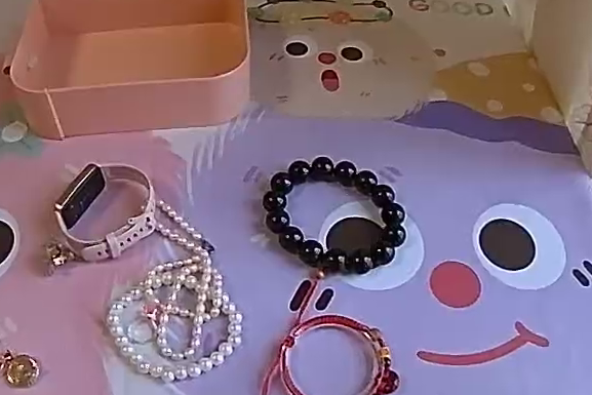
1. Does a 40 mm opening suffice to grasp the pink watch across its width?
No.
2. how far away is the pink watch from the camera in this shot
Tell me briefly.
The depth of the pink watch is 400 mm.
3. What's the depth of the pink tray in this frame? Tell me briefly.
The pink tray is at a depth of 495 mm.
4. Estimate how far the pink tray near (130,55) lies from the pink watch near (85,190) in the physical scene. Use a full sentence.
The real-world distance between the pink watch near (85,190) and the pink tray near (130,55) is approximately 155 mm.
